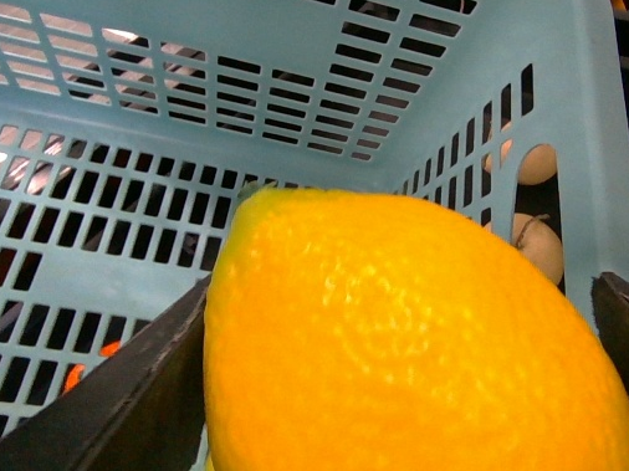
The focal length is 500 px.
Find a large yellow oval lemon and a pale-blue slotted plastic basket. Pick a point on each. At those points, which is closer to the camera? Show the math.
Large yellow oval lemon: at (403, 322), depth: about 6.8 cm
Pale-blue slotted plastic basket: at (567, 10), depth: about 19.3 cm
Compare the depths: 6.8 < 19.3
Closer: large yellow oval lemon
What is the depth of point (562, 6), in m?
0.195
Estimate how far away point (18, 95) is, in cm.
29.5
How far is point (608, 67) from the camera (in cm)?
18.1
